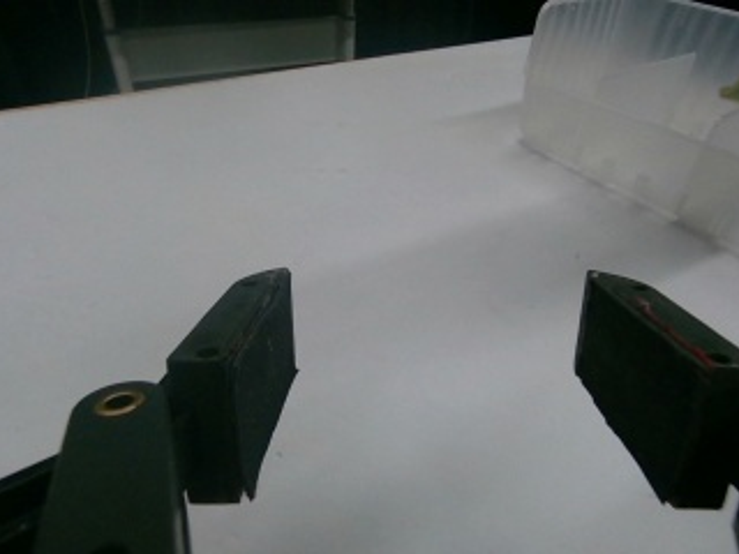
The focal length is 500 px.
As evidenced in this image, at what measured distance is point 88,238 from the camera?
0.26 meters

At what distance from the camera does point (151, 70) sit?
151.5 centimetres

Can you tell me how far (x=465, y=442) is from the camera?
0.596ft

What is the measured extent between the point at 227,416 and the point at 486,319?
6.83 inches

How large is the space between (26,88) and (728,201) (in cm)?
166.5

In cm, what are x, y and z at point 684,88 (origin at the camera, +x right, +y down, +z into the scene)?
(23.8, -14.2, 36.6)

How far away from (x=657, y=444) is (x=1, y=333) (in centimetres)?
23.8

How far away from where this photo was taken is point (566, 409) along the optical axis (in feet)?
0.64

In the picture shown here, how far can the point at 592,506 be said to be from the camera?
0.540 ft

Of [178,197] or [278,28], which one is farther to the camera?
[278,28]

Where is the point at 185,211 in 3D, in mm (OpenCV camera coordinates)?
(-102, -37, 283)

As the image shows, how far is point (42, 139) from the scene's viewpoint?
1.114 feet

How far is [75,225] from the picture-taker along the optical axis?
0.27 m

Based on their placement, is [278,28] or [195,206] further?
[278,28]

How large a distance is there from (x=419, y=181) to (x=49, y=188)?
219 mm

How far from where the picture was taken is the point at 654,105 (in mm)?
360

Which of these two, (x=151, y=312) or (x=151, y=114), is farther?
(x=151, y=114)
